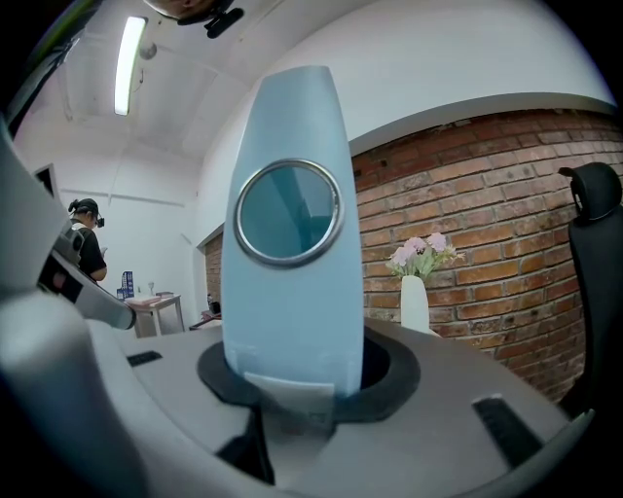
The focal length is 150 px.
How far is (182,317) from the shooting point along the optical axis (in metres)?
1.599

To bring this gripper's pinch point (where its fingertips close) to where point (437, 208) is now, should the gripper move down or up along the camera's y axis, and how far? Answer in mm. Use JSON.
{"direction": "up", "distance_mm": 172}

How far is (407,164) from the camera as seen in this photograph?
45.0 centimetres

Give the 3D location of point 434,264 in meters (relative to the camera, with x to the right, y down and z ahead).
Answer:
(0.298, 0.048, 0.297)

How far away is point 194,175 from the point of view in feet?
6.680

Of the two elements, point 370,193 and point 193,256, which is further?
point 193,256

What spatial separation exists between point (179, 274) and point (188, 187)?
144.2cm

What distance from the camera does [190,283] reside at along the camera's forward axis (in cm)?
180.2

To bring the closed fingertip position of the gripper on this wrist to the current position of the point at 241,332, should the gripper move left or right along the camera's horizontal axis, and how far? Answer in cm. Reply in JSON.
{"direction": "left", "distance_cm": 2.3}

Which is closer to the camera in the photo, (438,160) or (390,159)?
(438,160)

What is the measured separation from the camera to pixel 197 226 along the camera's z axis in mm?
1861

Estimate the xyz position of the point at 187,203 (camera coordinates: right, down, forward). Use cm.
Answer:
(-204.0, -66.6, 193.1)

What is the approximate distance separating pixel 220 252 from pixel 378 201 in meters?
1.651

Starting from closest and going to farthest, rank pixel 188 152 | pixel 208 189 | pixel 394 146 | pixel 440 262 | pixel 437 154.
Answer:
pixel 440 262 → pixel 437 154 → pixel 394 146 → pixel 208 189 → pixel 188 152

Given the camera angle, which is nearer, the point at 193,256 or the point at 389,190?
the point at 389,190

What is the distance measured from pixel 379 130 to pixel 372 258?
0.455m

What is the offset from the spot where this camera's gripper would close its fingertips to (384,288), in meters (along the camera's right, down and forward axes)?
(0.268, 0.107, 0.387)

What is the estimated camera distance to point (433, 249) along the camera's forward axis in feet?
0.930

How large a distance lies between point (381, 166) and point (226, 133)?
1.898 metres

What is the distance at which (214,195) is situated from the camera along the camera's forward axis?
1348 millimetres

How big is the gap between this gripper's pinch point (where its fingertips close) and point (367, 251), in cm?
48.7

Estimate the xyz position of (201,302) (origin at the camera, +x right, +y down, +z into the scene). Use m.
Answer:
(-1.685, 0.872, 1.832)

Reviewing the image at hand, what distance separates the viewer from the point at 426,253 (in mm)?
301

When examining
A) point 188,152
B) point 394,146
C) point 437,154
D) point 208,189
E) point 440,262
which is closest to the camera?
point 440,262

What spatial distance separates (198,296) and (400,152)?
2.715 meters

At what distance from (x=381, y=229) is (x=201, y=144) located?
293.3 cm

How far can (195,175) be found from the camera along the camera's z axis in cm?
204.5
